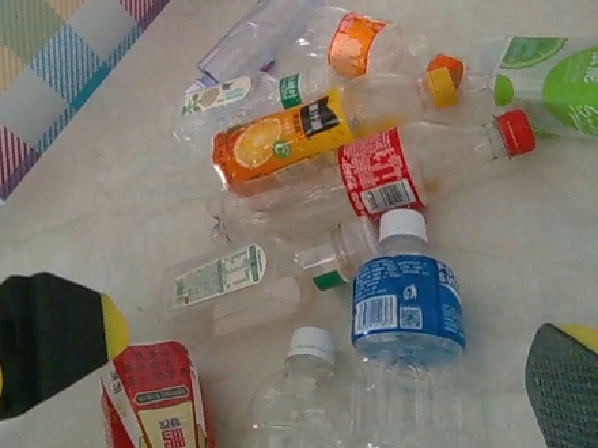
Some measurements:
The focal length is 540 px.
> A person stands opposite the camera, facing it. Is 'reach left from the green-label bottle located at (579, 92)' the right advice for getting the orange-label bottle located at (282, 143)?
No
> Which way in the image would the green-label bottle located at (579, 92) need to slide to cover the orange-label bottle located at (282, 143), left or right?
Left
